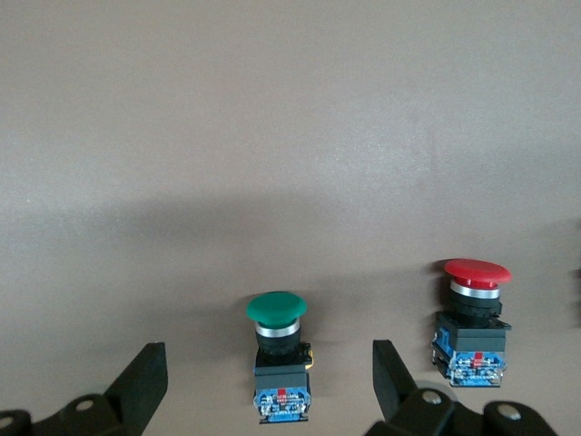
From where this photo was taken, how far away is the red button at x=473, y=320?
22.1 cm
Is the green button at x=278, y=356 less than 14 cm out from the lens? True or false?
False
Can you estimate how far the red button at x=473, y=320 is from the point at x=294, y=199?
13.8 cm
